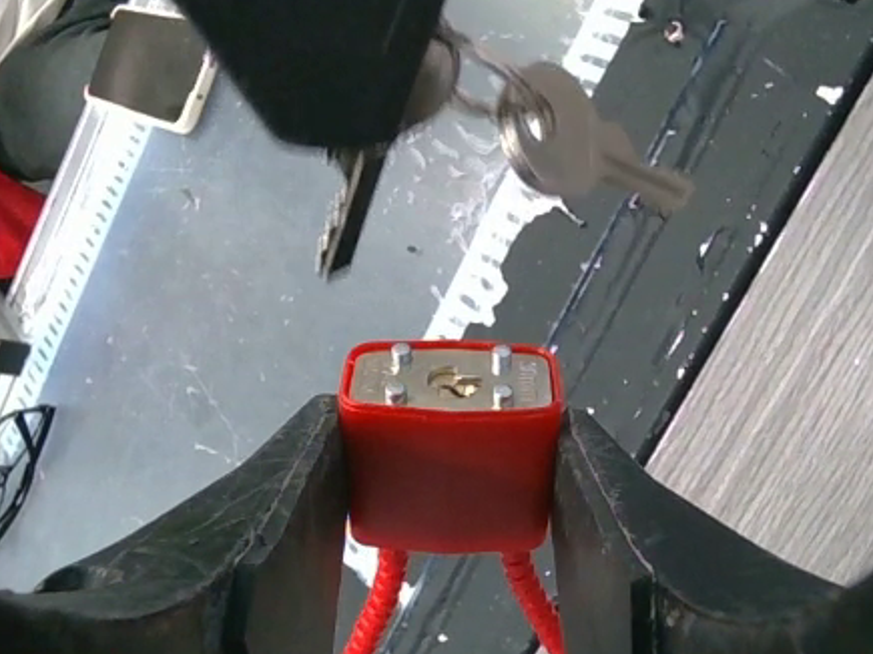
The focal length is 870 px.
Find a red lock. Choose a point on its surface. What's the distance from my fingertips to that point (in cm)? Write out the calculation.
Where the fingertips would meet: at (450, 428), depth: about 14.9 cm
Red lock: at (448, 402), depth: about 12.9 cm
Ahead = object depth - fingertip depth = 12.9 - 14.9 = -2.0 cm
Right of the fingertips: about 0.0 cm
Down from the fingertips: about -0.6 cm
Distance = sqrt(ahead^2 + right^2 + down^2) = sqrt((-2.0)^2 + 0.0^2 + (-0.6)^2) = 2.1 cm
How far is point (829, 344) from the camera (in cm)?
29.6
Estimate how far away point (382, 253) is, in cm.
44.3
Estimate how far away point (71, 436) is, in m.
0.621
